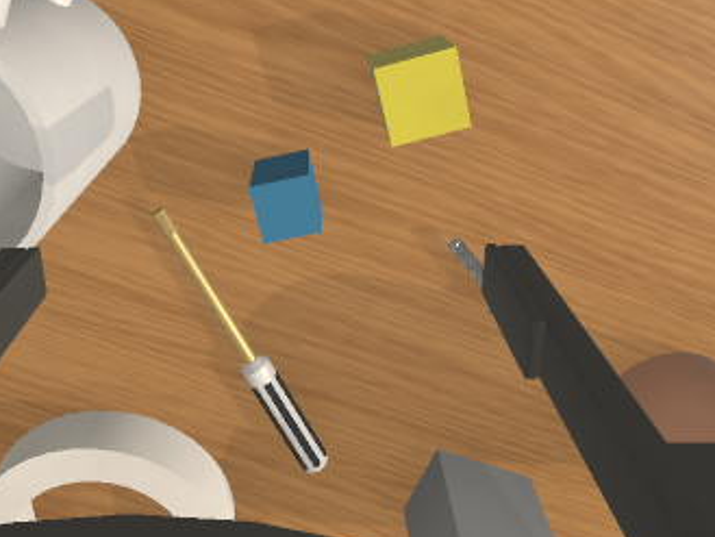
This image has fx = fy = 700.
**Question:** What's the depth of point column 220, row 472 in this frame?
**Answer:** roughly 31.3 cm

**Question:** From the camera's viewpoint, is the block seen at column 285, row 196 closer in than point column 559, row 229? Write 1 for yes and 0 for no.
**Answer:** 1

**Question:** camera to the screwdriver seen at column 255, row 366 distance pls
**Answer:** roughly 27.9 cm

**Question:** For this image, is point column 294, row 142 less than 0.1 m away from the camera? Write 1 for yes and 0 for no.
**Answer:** 0

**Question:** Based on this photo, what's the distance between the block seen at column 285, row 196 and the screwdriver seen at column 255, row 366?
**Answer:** roughly 8.2 cm

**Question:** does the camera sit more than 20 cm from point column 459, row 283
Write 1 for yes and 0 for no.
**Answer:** 1

